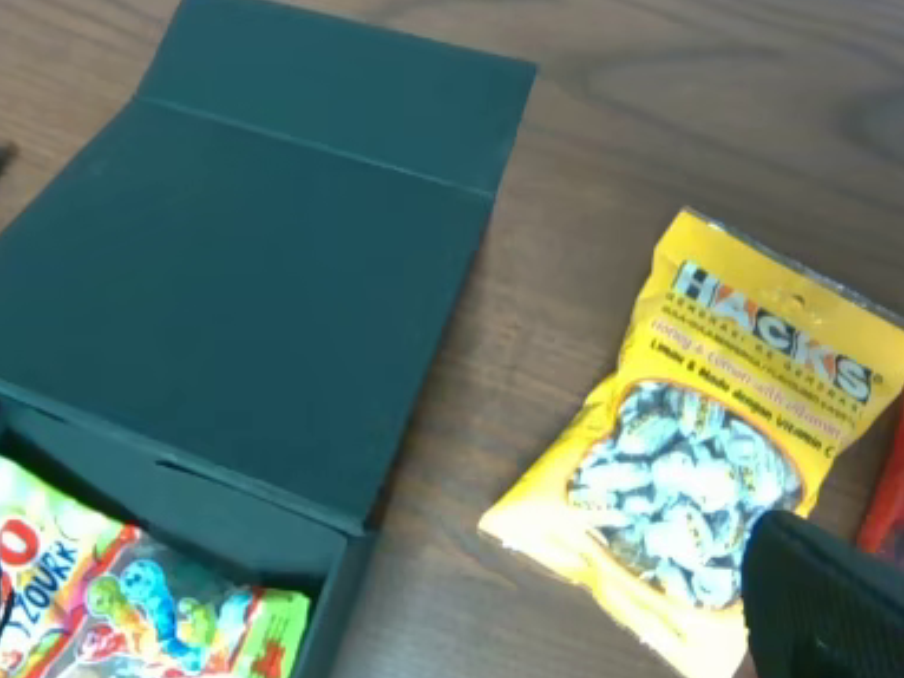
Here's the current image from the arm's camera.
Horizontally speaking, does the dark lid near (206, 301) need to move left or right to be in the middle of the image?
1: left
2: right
2
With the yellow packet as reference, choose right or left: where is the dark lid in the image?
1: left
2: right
1
